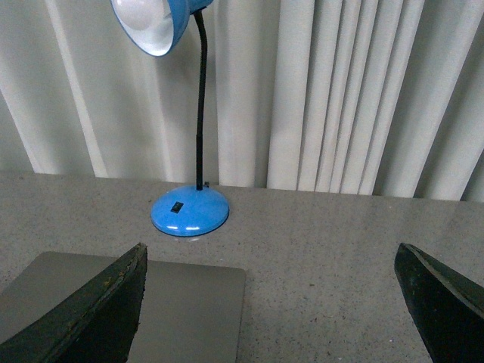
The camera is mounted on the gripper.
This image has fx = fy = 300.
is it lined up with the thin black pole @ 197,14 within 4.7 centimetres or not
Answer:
no
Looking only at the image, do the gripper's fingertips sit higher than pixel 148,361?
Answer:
yes
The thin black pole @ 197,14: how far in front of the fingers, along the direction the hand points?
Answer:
0.402 metres
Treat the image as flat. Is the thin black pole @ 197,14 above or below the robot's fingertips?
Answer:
above
